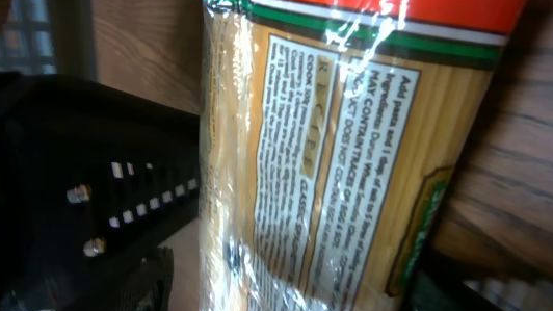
1. which of the surface at (x=72, y=13) and the surface at (x=447, y=137) does the camera see from farther away
The surface at (x=72, y=13).
2. If you stretched a string from the surface at (x=289, y=100) straight to the surface at (x=150, y=85), how long would it be?
Approx. 7.8in.
3. With the surface at (x=351, y=174) as zero, what's the depth of the surface at (x=160, y=36)?
Approx. 5.7in.
4. How far is the surface at (x=160, y=36) to the surface at (x=403, y=283)?
Approx. 8.0in.
5. Checking: how far is the surface at (x=403, y=283) from my camera right now?
Approx. 3.1in.
6. The surface at (x=289, y=100) — depth?
Approx. 3.1in.
7. what depth is the surface at (x=150, y=85) at
Approx. 9.7in.
